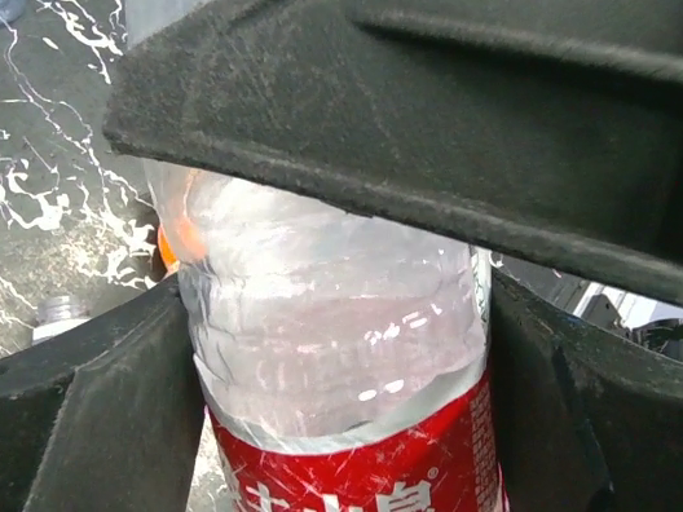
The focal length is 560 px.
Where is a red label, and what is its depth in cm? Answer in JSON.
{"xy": [427, 469], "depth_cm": 9.5}
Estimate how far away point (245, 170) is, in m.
0.068
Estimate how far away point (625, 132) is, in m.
0.066
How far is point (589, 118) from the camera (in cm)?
6.6
